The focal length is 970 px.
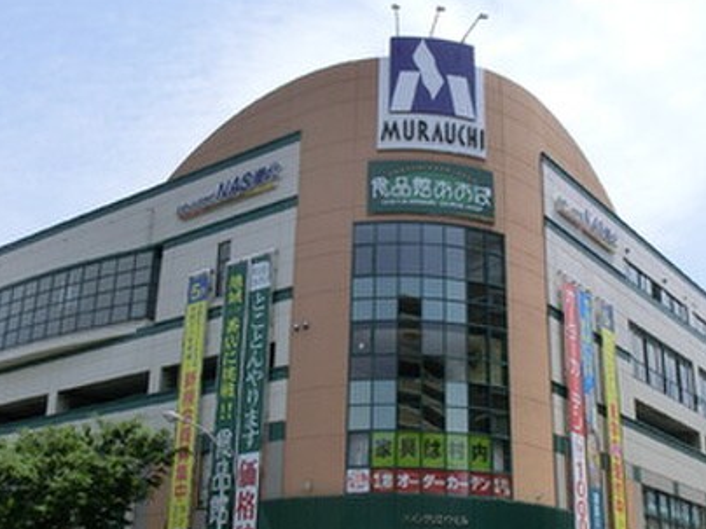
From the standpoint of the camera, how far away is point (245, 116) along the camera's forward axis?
52.2m

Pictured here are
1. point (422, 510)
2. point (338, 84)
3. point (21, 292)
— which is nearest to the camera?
point (422, 510)

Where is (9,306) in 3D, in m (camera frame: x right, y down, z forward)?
(-20.81, 2.56, 59.33)

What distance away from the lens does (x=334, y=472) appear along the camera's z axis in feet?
134

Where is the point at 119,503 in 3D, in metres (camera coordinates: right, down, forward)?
(-9.84, 10.11, 40.89)

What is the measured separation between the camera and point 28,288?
58.9 m

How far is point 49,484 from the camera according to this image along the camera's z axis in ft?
130

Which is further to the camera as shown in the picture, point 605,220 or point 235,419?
point 605,220

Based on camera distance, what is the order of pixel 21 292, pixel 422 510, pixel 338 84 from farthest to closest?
pixel 21 292 > pixel 338 84 > pixel 422 510

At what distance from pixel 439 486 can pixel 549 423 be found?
23.2 feet

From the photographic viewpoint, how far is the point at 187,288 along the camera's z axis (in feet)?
164

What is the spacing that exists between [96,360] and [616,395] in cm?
2805

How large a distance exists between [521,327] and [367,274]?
765cm

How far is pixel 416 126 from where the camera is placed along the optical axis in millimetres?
46499

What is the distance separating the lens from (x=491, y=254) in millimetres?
45553

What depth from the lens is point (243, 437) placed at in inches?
1710

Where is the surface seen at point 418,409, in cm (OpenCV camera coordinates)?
(283, 625, 4148)

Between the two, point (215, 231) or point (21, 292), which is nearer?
point (215, 231)

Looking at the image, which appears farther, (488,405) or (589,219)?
(589,219)

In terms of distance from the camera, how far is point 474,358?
141 ft

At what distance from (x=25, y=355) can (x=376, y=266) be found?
2398 centimetres

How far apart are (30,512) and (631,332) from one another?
113 ft

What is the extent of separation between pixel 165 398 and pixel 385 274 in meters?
13.3
